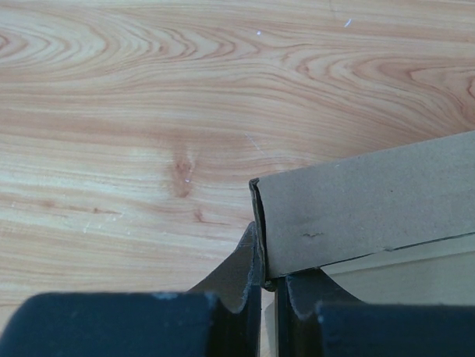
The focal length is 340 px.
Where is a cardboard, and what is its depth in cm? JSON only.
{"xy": [472, 183], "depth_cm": 9.0}
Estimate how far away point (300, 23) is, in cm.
24.4
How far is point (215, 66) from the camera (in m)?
0.246
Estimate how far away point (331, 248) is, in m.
0.090
